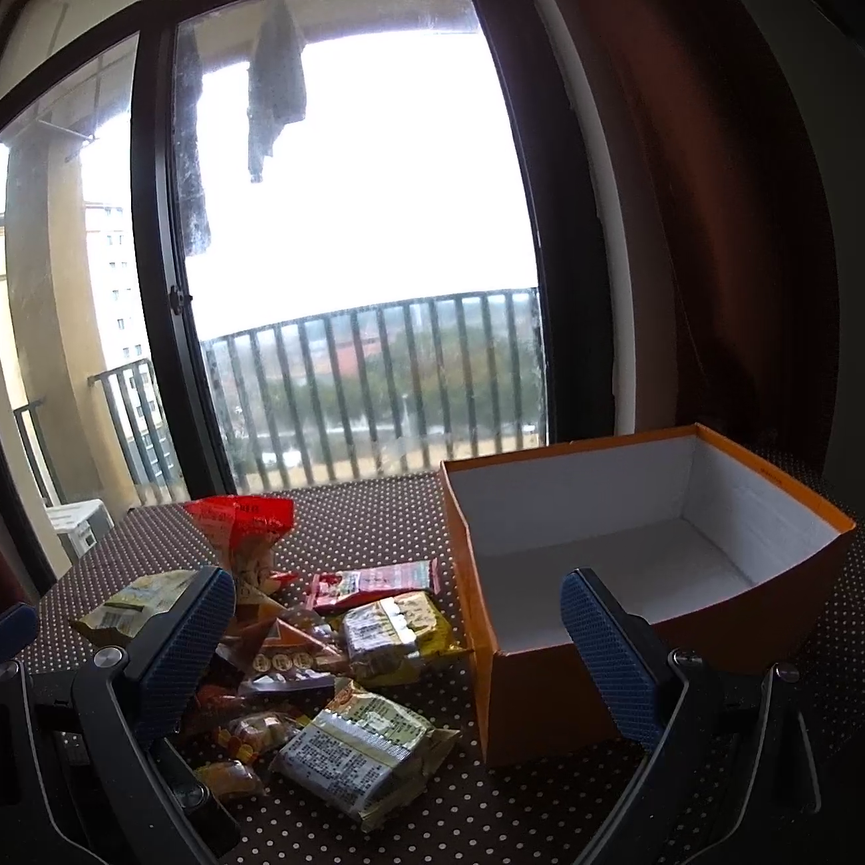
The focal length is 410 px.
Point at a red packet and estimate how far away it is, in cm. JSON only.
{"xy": [341, 589], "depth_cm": 38.2}
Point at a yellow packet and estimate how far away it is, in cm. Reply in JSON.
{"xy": [400, 635], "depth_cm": 28.0}
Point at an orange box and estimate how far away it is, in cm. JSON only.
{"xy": [706, 541], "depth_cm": 33.8}
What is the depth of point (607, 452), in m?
0.363
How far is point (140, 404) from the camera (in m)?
2.066
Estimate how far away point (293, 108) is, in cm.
56.4
